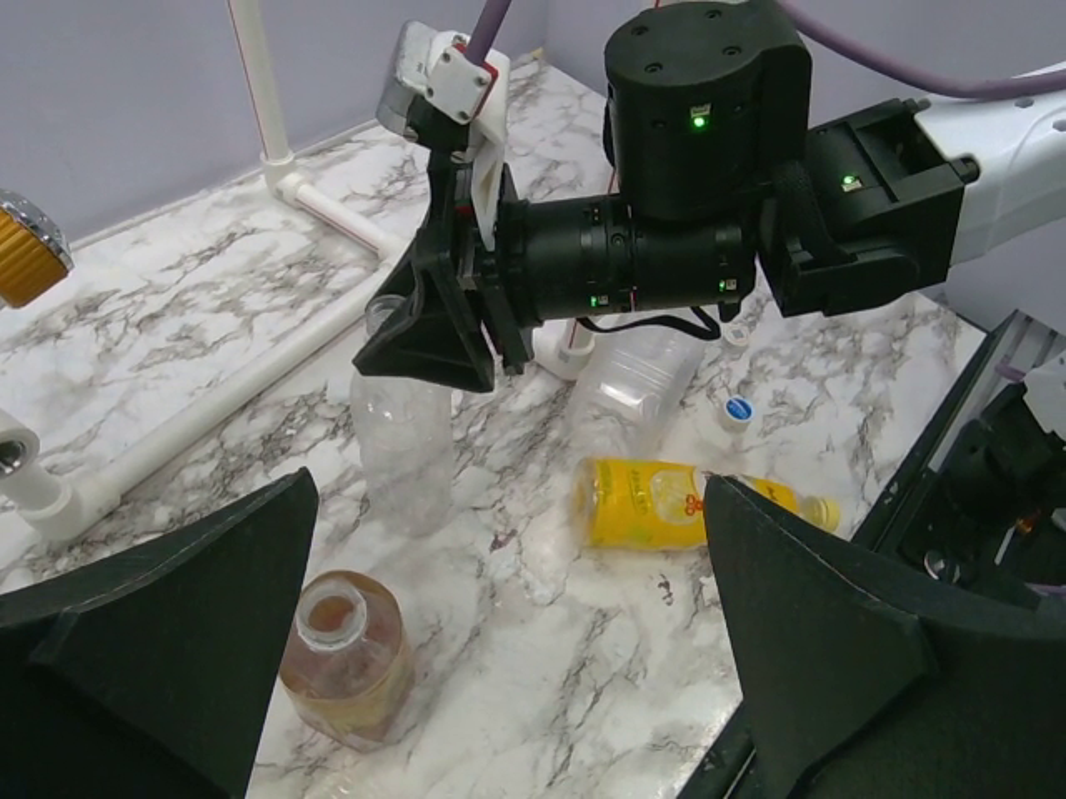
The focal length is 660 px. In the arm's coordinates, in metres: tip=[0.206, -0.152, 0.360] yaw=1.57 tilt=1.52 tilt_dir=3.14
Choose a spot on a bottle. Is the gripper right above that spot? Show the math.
Bottle: at (402, 415)
Spot straight below the gripper: (459, 754)
Error right in the image ≈ -0.050 m
Error up in the image ≈ 0.153 m
Image right, in the arm's axes = (cos(yaw), sin(yaw)) = (cos(1.57), sin(1.57)) = (0.001, 1.000)
Image up, in the arm's axes = (-sin(yaw), cos(yaw)) = (-1.000, 0.001)
Move = error right * image right + error up * image up = -0.050 * (0.001, 1.000) + 0.153 * (-1.000, 0.001) = (-0.153, -0.050) m
Target = tip + move = (0.206, -0.152) + (-0.153, -0.050) = (0.053, -0.202) m
Length of the move = sqrt((-0.153)^2 + (-0.050)^2) = 0.161 m
Lined up (within 0.02 m)? 0.161 >= 0.02, so no
